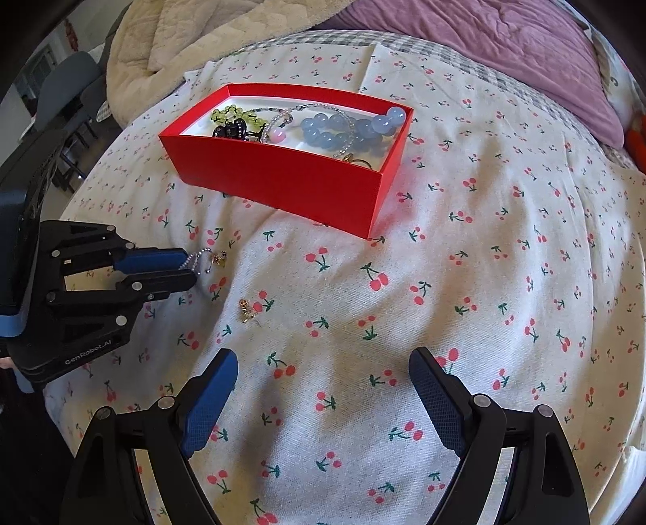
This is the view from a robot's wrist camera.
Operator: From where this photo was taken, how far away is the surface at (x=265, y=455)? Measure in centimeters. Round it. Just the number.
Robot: 11
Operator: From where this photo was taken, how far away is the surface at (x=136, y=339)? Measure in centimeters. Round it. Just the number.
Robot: 14
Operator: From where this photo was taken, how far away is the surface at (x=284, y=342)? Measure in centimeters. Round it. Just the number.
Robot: 14
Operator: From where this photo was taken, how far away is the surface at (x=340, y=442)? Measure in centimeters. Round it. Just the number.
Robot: 11
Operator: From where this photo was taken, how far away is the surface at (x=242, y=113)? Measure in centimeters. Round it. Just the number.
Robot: 17
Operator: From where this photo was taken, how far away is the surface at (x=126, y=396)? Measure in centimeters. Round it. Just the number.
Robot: 12
